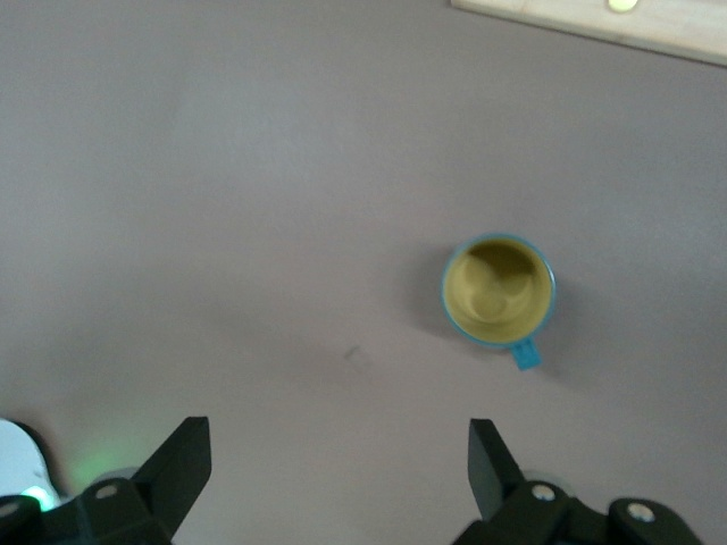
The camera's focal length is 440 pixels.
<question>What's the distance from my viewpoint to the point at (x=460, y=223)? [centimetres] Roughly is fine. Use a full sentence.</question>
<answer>Relative to the camera, the point at (x=460, y=223) sits at a depth of 42 centimetres.</answer>
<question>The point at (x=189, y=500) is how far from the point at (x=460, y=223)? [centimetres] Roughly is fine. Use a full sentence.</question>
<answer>The distance separating the point at (x=460, y=223) and the point at (x=189, y=500) is roughly 34 centimetres.</answer>
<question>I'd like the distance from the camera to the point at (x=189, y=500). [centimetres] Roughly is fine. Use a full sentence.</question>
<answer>The point at (x=189, y=500) is at a depth of 13 centimetres.</answer>
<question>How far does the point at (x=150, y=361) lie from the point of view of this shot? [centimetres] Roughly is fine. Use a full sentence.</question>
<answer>The point at (x=150, y=361) is at a depth of 51 centimetres.</answer>
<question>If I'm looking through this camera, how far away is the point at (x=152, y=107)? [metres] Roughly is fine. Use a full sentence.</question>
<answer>From the lens, the point at (x=152, y=107) is about 0.51 metres away.</answer>
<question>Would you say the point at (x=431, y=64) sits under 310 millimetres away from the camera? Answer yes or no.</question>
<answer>No.</answer>
